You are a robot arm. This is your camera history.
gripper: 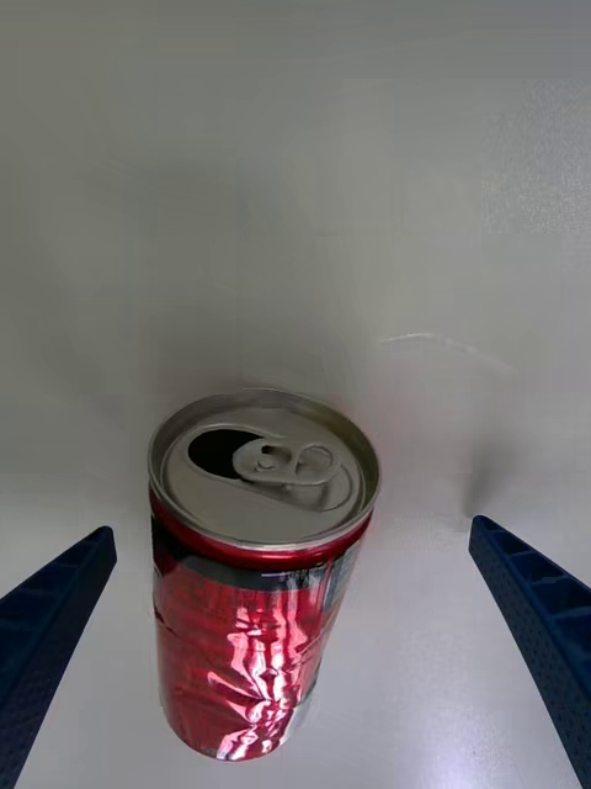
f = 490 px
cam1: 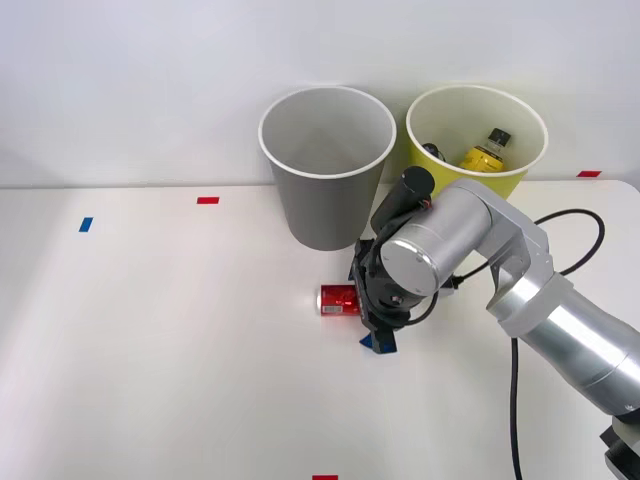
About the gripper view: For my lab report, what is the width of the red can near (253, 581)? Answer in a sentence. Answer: That'd be about 47 mm.
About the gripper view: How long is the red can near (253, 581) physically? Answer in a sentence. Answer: It measures roughly 105 mm.
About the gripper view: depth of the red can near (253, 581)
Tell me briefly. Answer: Maybe 97 mm.
